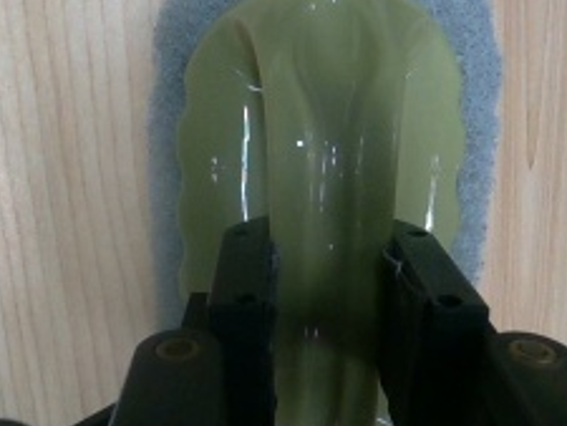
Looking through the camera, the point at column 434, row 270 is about 3 inches away.
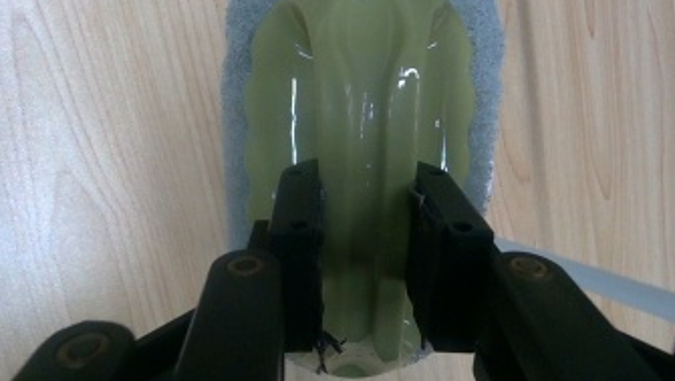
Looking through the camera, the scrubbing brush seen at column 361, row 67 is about 4 inches away.
